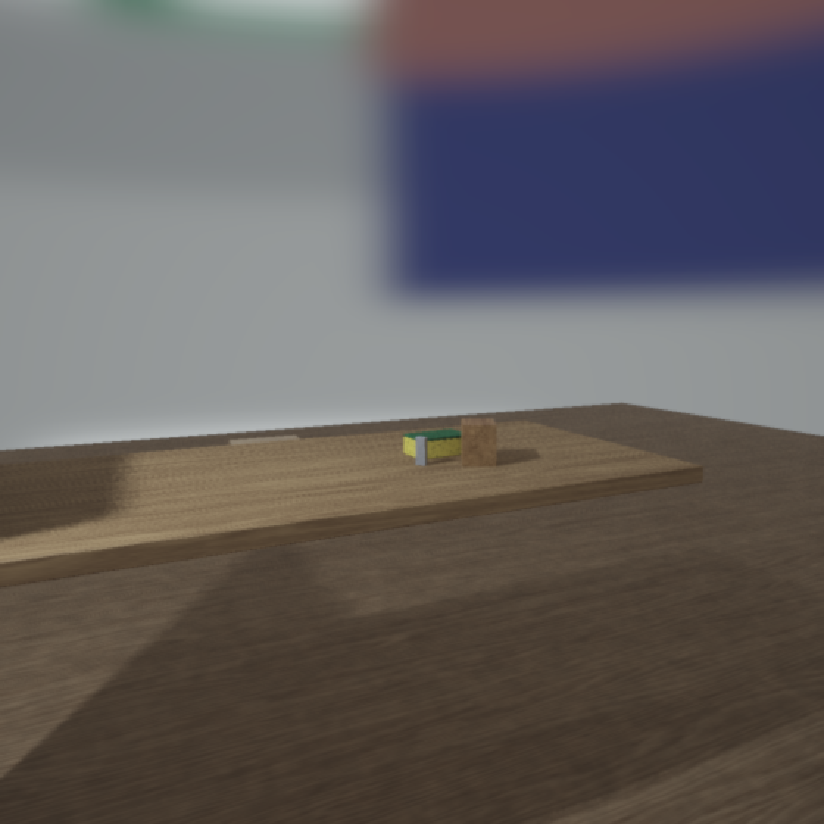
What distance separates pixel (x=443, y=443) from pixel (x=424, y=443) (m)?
0.079
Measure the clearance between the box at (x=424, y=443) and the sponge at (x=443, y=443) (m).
0.030
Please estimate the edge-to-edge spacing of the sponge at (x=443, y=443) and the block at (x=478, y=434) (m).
0.015
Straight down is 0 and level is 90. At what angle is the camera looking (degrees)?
82
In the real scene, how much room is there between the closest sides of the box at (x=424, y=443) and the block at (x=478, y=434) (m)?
0.061
